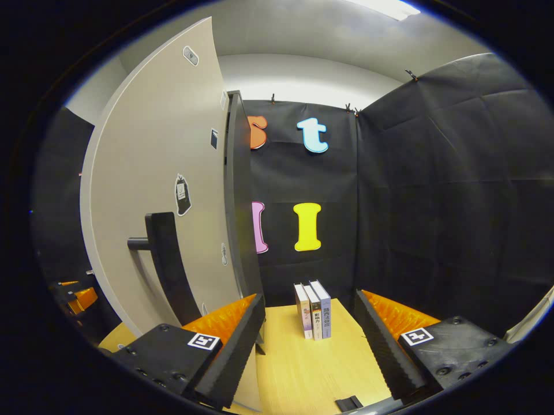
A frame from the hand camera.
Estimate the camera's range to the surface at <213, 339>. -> 6.8 centimetres
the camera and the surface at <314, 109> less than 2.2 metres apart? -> Yes
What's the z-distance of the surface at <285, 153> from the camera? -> 97.8 centimetres
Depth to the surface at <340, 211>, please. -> 101.7 centimetres
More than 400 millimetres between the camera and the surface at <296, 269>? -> Yes
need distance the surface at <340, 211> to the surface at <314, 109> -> 76.2 centimetres
